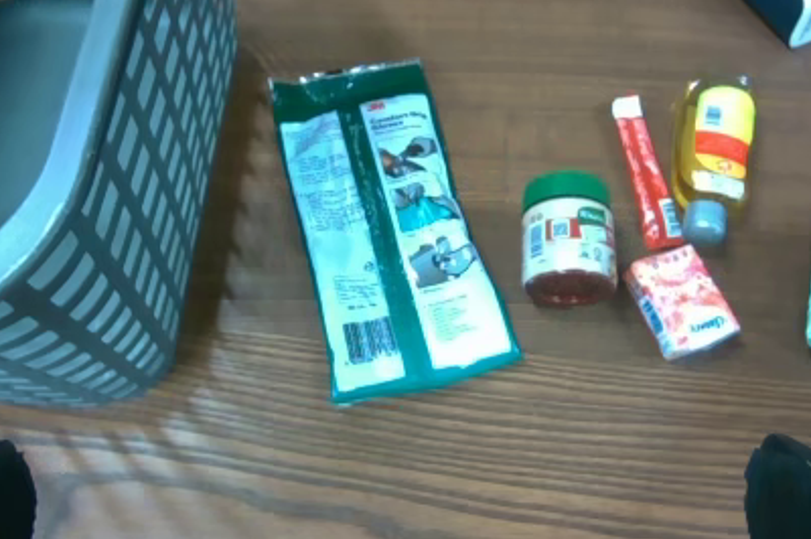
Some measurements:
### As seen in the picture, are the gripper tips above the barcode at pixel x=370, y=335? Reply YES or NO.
NO

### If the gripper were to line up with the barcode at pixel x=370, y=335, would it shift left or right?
Left

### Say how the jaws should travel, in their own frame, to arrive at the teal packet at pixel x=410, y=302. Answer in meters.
Right 0.004 meters / down 0.181 meters / forward 0.348 meters

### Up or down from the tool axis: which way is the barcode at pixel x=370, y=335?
Down

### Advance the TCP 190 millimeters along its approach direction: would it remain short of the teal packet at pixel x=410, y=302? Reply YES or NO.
YES

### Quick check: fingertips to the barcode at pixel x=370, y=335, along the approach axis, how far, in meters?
0.327 meters

